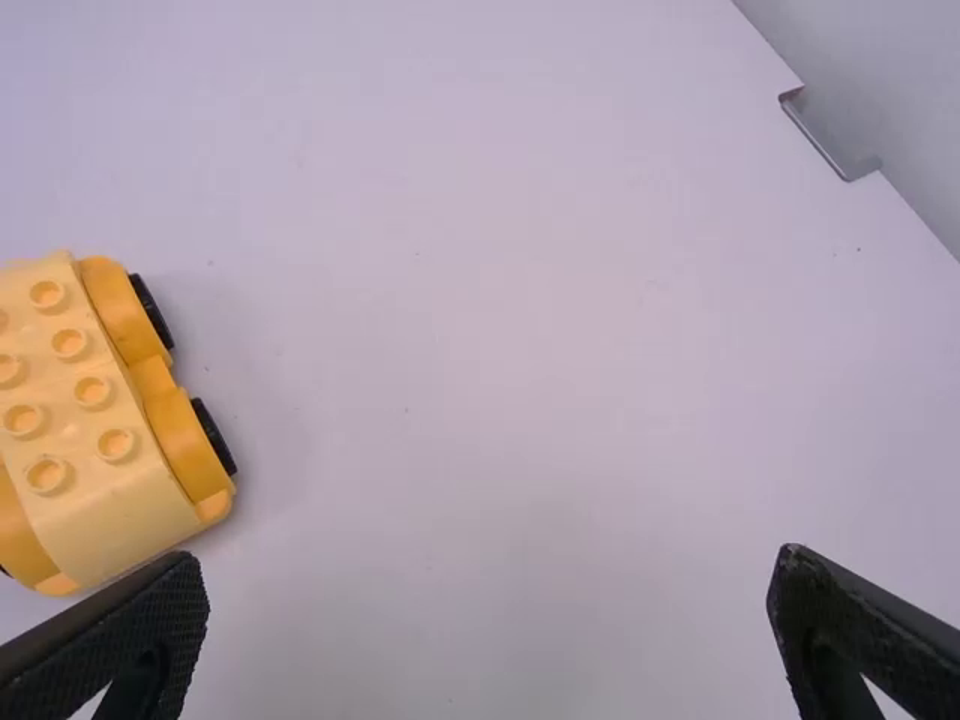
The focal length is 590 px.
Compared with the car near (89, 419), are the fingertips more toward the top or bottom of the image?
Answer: bottom
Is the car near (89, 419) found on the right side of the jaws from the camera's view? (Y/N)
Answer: N
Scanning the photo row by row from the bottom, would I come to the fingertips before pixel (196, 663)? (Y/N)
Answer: N
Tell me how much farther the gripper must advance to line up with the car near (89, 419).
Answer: 0.06 metres
